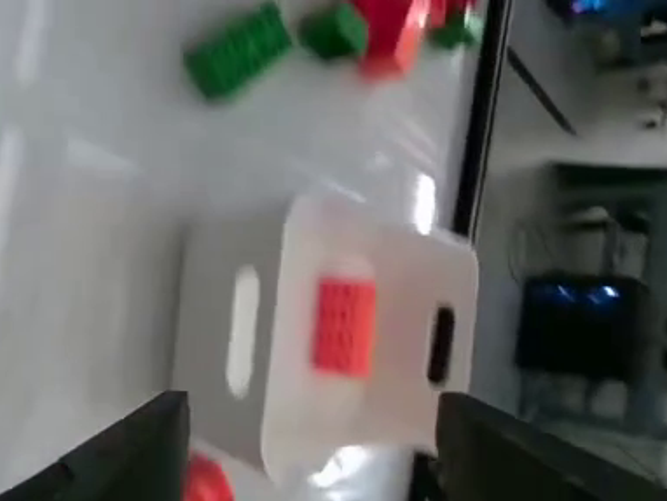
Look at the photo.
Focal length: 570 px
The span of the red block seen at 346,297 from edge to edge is 0.039 metres.
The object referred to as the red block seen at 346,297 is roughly 0.063 metres long.
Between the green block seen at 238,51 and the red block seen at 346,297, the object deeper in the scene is the red block.
